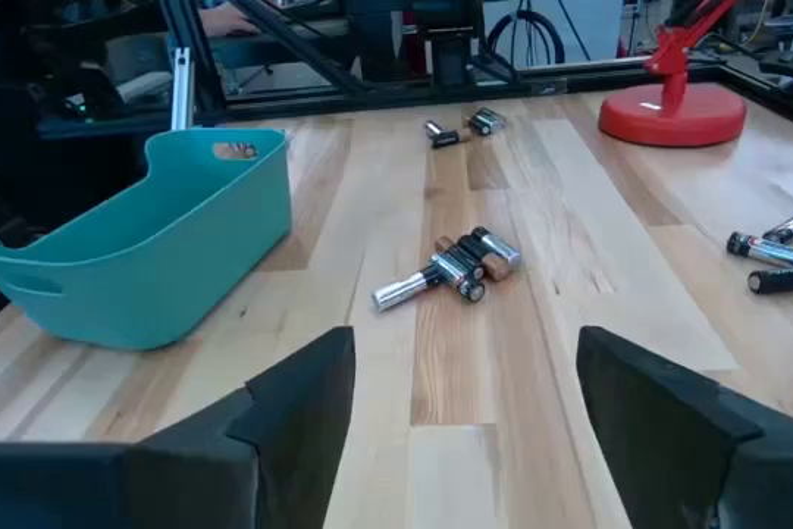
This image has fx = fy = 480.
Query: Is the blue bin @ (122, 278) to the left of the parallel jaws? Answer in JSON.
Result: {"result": true}
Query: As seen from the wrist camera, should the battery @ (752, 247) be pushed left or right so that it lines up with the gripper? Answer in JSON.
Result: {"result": "left"}
